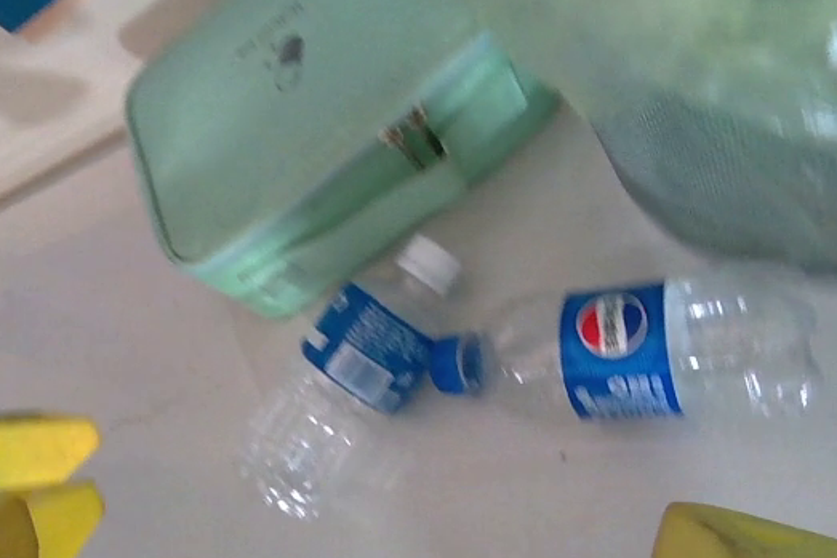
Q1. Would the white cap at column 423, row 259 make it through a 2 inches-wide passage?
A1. Yes.

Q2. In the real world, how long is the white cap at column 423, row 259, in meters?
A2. Roughly 0.033 meters at its longest.

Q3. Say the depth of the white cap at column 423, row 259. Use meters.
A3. The depth is 0.336 meters.

